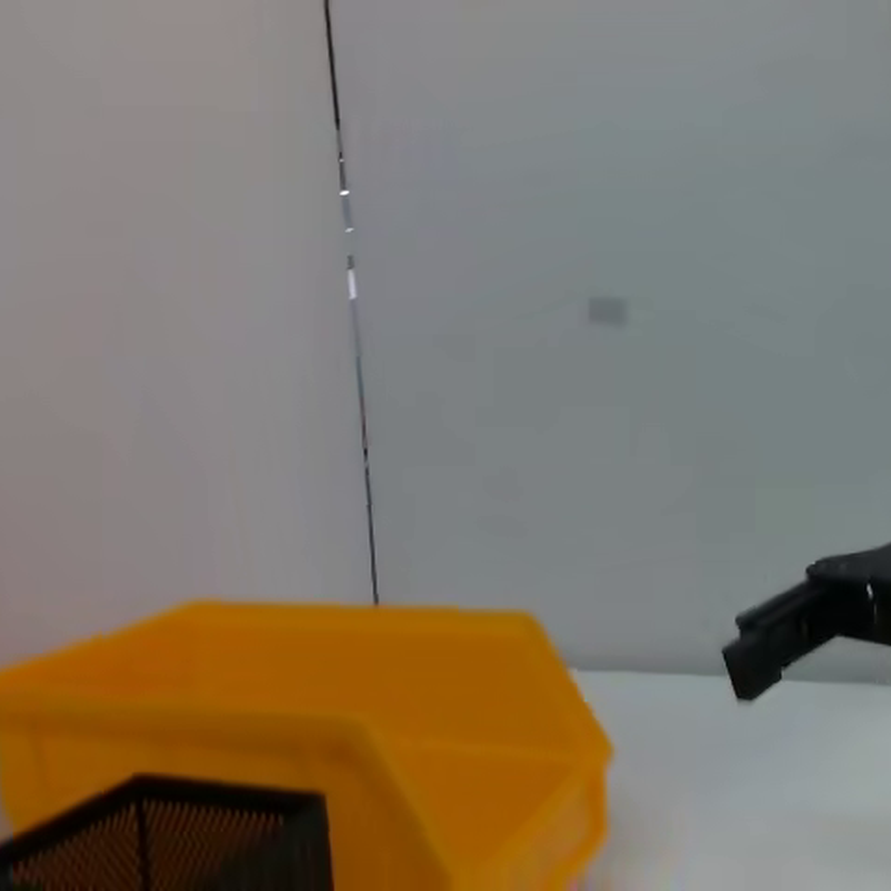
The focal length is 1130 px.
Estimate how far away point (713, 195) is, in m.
0.77
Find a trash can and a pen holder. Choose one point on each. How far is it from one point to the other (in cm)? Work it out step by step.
Trash can: at (353, 726), depth ≈ 36.7 cm
Pen holder: at (171, 838), depth ≈ 35.4 cm
Gap across the image ≈ 6.2 cm
Depth gap = 36.7 − 35.4 = 1.3 cm
Straight-line distance = √(gap across the image² + depth gap²) = √(6.2² + 1.3²) = 6.3 cm
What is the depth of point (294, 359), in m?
0.78
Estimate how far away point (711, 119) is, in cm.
76.2
